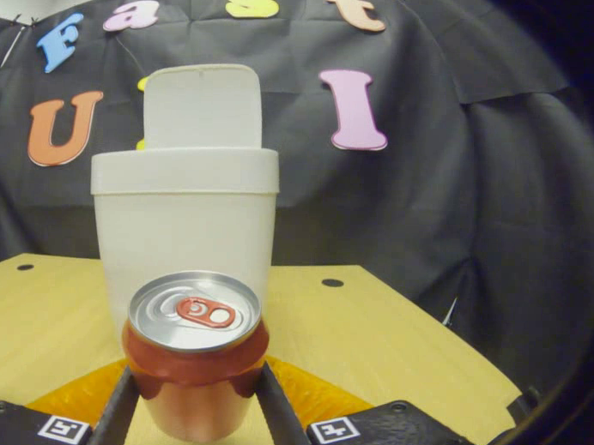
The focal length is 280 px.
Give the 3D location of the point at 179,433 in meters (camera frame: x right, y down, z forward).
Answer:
(-0.049, 0.130, 0.095)

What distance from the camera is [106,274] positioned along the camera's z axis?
0.785 feet

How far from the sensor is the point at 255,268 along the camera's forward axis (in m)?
0.269

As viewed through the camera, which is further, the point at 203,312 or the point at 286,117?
the point at 286,117

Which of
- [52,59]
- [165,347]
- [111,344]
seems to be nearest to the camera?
[165,347]

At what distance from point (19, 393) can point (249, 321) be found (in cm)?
32.3

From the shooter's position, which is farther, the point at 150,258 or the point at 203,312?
the point at 150,258

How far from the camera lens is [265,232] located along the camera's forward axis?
0.884ft

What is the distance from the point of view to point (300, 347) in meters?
0.378

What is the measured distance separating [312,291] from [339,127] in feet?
1.631

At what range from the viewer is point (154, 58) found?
2.181ft

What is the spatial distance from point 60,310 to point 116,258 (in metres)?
0.289

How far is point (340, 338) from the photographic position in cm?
41.0

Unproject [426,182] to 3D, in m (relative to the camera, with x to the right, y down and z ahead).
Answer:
(0.420, -0.144, 0.785)

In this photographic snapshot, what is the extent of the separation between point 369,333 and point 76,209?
0.871 metres

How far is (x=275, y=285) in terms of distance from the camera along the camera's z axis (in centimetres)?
63.1

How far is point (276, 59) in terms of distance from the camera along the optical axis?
0.719 metres

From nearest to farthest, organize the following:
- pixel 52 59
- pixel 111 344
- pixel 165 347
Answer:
pixel 165 347 → pixel 111 344 → pixel 52 59

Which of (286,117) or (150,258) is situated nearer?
(150,258)

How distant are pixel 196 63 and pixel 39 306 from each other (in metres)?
0.874

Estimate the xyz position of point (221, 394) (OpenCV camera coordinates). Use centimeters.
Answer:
(-2.4, 7.9, 8.7)

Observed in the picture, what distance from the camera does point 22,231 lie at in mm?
602

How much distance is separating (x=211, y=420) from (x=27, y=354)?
0.346 metres
